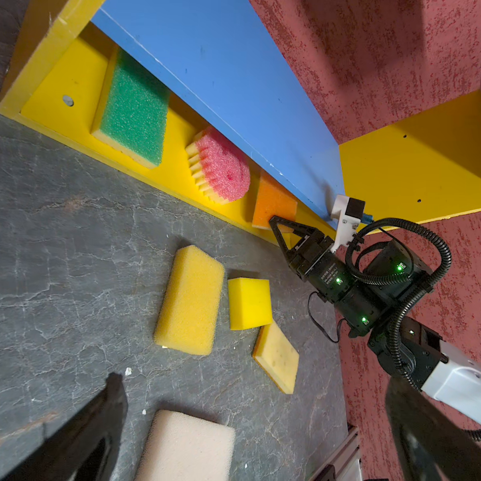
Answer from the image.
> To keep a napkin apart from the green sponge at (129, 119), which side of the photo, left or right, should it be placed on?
right
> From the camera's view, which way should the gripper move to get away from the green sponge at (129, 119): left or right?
right
